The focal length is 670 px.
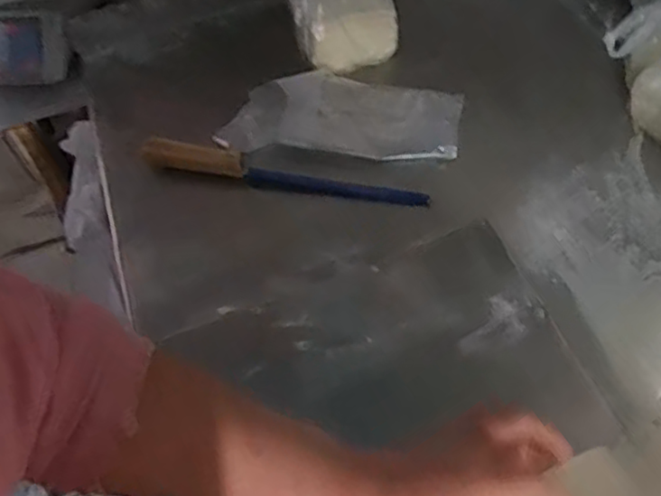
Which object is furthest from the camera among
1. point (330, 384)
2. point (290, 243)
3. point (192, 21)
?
point (192, 21)

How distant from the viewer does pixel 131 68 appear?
2.904 ft

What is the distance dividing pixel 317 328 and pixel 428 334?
10.1 centimetres

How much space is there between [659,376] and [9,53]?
87.4 cm

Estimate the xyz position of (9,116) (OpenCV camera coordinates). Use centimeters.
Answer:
(-43.5, -18.0, 92.0)

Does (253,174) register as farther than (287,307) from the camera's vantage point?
Yes

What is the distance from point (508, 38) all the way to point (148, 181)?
50.0cm

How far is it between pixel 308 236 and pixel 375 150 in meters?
0.13

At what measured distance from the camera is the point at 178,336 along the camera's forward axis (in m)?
0.64

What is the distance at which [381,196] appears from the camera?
704 millimetres

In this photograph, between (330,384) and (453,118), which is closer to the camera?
(330,384)

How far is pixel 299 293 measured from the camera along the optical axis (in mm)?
639

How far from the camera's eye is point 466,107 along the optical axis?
2.537 ft

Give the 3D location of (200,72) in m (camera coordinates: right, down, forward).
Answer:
(-0.185, -0.251, 0.948)

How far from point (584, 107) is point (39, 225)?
4.949ft

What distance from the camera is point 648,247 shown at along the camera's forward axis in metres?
0.64

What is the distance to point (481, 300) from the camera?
0.60 metres

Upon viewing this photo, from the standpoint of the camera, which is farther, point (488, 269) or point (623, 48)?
point (623, 48)

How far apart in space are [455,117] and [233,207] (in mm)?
272

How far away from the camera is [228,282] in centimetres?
68.6

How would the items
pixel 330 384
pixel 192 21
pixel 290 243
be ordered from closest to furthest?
pixel 330 384 < pixel 290 243 < pixel 192 21

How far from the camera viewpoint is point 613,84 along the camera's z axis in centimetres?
79.1

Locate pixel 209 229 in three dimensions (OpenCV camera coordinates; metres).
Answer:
(-0.130, -0.021, 0.729)
